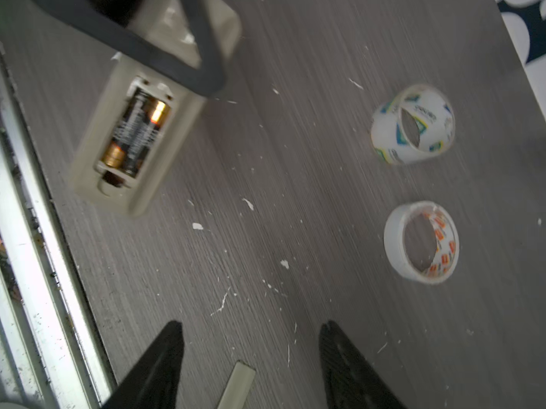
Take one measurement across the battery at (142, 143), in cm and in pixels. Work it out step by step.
True size ≈ 4.5 cm
Edges: (127, 173), (164, 103)
Apparent size = sqrt((164 - 127)^2 + (173 - 103)^2) = 79 px
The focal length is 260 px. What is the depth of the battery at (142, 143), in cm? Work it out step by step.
Depth = focal length * true size / apparent size = 260 * 4.5 / 79 = 14.8 cm
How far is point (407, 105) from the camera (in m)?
0.35
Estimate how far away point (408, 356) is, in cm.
31.3
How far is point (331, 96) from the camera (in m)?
0.34
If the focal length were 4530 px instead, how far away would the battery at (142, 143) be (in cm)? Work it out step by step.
Depth = focal length * true size / apparent size = 4530 * 4.5 / 79 = 258.0 cm
